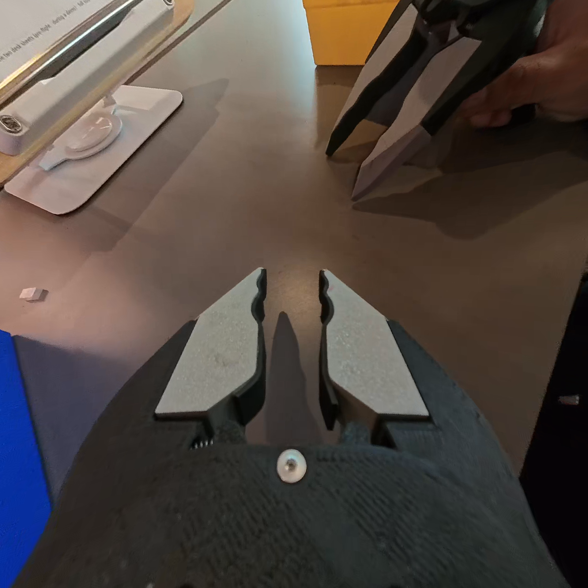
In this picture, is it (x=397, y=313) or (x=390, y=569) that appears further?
(x=397, y=313)

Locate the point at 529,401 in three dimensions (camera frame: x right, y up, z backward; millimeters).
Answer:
(123, -56, -129)

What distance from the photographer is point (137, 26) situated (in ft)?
0.721

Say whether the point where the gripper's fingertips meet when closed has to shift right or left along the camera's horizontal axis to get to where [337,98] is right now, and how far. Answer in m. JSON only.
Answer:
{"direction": "right", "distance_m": 0.048}

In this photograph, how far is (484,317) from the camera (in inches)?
5.89

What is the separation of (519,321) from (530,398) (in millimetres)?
43

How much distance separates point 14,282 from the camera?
9.70 inches

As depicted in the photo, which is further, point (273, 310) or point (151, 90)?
point (151, 90)

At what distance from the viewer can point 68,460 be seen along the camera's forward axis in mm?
162

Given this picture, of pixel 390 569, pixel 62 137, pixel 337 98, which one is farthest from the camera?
pixel 62 137

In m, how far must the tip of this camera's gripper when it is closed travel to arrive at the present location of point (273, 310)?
0.041

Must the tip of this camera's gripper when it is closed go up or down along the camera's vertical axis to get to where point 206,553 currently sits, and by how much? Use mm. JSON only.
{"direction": "down", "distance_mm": 56}

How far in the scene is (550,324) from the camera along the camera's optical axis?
0.141 meters

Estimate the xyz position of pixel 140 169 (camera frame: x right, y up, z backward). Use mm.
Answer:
(-178, 144, -285)

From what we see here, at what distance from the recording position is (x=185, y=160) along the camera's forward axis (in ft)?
0.903

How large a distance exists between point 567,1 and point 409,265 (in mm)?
164

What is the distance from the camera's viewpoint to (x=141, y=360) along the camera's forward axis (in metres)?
0.183

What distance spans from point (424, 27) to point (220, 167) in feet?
0.636

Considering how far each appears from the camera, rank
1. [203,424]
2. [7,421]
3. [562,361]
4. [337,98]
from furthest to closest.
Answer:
[337,98] > [7,421] > [562,361] > [203,424]

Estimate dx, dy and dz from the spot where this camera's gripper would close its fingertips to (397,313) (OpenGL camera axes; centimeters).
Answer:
(6.8, -2.8, -0.8)

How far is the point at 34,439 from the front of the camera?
169 mm

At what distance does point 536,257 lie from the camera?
0.158 meters

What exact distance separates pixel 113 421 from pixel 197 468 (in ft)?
0.093

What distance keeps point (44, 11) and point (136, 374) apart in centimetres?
31.2

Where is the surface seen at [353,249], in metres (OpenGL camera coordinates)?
(0.045, 0.034, -0.187)

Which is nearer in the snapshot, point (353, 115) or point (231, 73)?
point (353, 115)

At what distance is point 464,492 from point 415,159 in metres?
0.199
